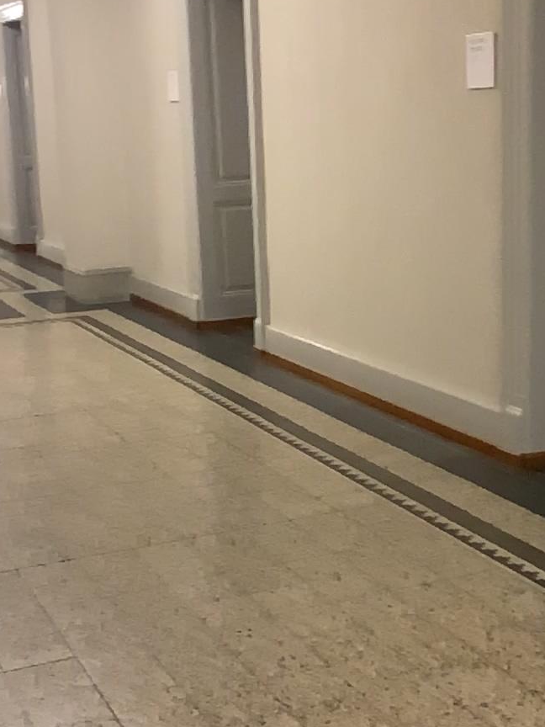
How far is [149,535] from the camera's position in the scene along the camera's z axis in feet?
15.4

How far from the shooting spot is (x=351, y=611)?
156 inches

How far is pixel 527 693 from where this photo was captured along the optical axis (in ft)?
11.1

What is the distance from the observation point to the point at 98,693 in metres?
3.49

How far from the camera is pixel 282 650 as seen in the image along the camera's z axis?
371 centimetres
